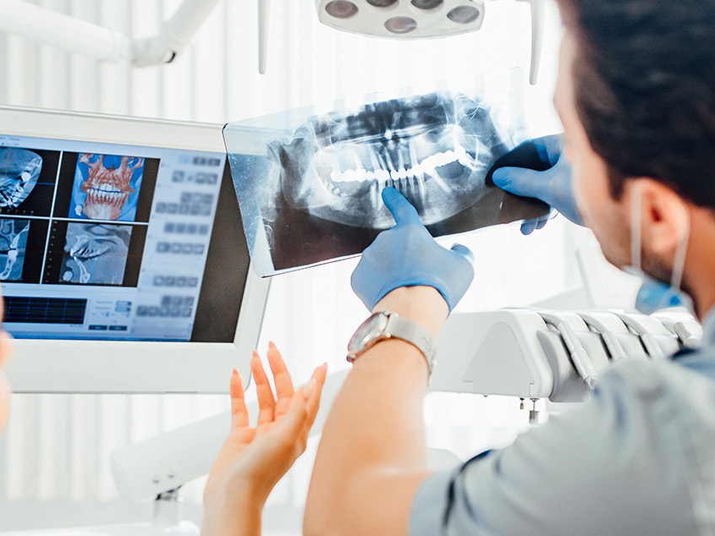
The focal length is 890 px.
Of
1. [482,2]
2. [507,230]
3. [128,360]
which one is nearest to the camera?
[482,2]

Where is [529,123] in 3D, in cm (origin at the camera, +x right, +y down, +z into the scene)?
(20, -17, 106)

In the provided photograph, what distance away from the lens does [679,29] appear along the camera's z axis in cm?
63

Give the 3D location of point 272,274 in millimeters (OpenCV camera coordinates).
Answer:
(-101, 8, 1046)

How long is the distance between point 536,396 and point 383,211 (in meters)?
0.28

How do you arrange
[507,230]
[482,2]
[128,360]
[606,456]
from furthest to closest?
1. [507,230]
2. [128,360]
3. [482,2]
4. [606,456]

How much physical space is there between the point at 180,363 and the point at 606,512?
79cm

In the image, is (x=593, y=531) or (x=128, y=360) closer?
(x=593, y=531)

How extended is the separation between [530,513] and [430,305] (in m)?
0.35

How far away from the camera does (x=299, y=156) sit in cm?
104

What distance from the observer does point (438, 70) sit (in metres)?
2.43

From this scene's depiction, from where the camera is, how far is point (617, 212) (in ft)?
2.31

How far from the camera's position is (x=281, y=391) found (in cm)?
101

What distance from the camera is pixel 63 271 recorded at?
1.13 meters

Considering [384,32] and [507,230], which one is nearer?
[384,32]

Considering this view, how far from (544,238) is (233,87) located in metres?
0.95

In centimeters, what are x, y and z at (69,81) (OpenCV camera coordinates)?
(-83, -54, 251)

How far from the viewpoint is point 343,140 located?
105cm

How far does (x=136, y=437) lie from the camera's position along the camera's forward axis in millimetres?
2480

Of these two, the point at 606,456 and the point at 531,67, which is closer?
the point at 606,456

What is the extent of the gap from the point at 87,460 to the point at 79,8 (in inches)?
51.1

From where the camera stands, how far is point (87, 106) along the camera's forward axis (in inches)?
98.7

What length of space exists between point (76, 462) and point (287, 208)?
67.7 inches
